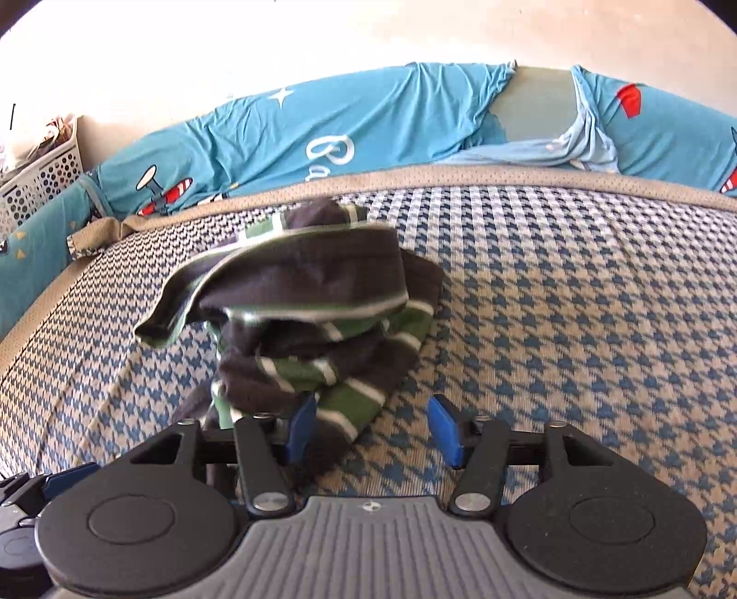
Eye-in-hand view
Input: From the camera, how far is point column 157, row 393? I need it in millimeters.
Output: The depth is 271mm.
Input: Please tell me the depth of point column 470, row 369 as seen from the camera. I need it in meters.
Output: The depth is 0.241m.
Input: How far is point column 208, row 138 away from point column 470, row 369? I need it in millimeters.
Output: Just about 553mm.
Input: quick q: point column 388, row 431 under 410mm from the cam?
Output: Yes
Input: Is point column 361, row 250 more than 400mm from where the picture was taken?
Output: No
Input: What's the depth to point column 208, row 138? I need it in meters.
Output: About 0.486m.
